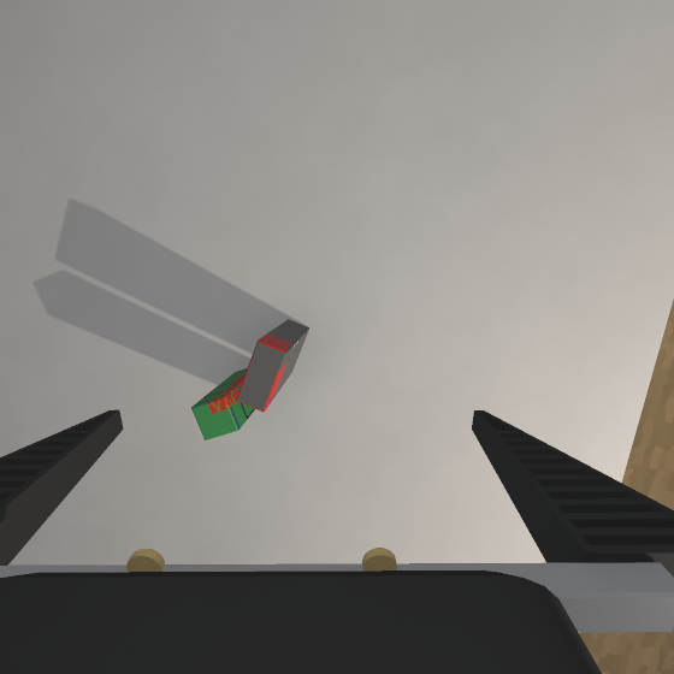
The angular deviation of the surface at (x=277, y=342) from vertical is 1°.
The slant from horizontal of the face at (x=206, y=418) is 0°.
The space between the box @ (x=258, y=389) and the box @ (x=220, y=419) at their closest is 7mm.
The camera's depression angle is 79°.
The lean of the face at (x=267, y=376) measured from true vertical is 90°.
